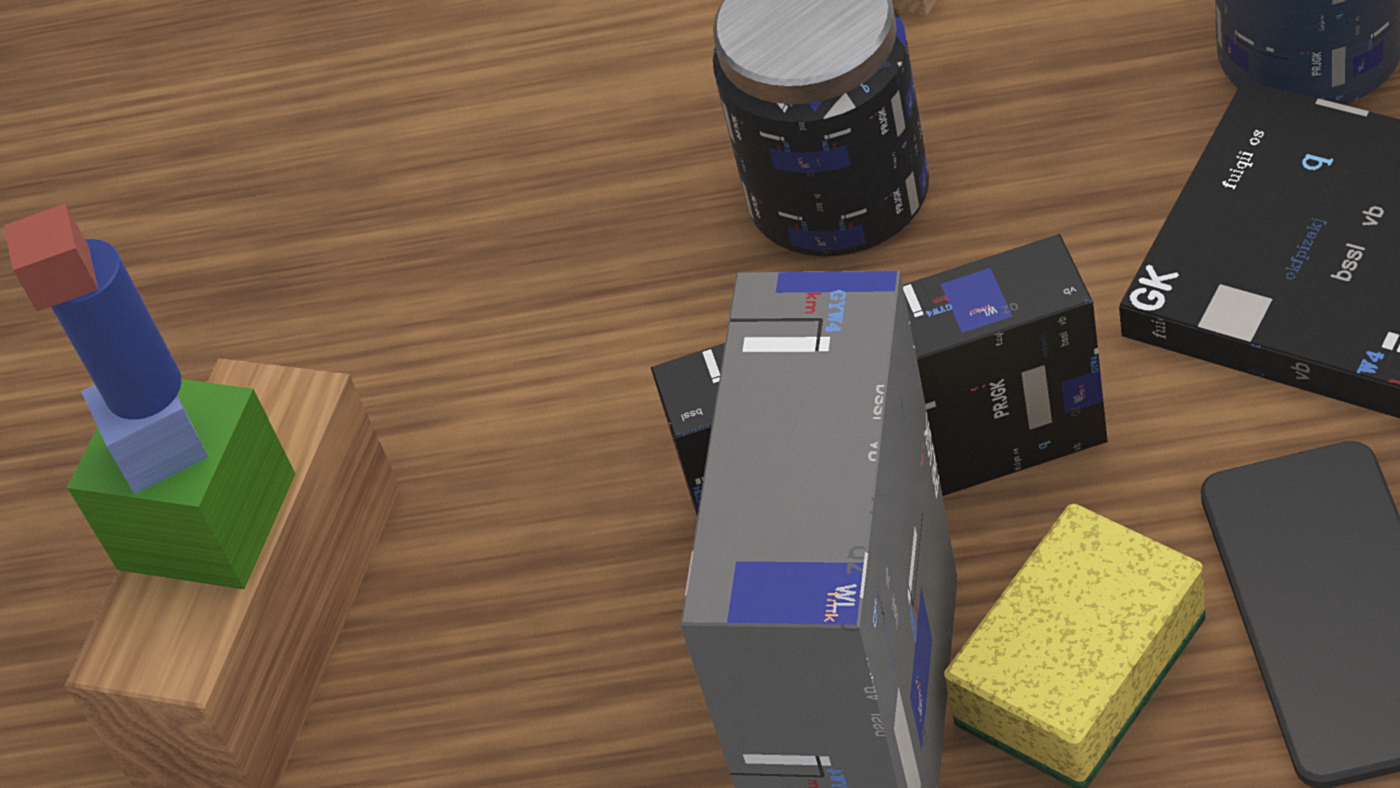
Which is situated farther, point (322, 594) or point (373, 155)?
point (373, 155)

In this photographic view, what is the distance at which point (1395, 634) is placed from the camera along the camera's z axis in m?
1.043

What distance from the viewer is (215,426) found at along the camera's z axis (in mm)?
1039

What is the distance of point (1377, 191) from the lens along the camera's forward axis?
115.9 cm

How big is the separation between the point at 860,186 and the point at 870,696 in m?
0.336

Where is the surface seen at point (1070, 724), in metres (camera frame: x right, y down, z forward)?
(0.136, 0.121, 1.010)

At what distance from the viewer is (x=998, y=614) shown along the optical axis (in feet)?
3.426

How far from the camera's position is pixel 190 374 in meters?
1.243

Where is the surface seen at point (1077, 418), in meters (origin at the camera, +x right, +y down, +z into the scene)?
(0.152, 0.010, 1.112)

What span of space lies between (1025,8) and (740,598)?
0.497 metres

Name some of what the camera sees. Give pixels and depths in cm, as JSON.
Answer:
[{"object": "block", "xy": [196, 502], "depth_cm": 101.8}, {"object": "jar", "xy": [821, 120], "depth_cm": 114.2}]

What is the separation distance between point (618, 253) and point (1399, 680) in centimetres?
40.3

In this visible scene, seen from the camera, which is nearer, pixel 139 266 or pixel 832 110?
pixel 832 110

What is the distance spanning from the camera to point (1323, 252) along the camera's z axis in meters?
1.144

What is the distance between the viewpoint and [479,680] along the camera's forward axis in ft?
3.654

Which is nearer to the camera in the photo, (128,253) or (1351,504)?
(1351,504)

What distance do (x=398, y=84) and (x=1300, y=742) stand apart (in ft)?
1.826

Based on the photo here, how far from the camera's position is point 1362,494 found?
1.083 meters
